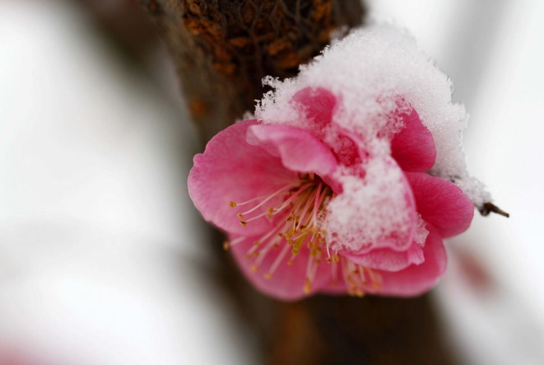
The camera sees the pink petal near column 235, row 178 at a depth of 5 centimeters.
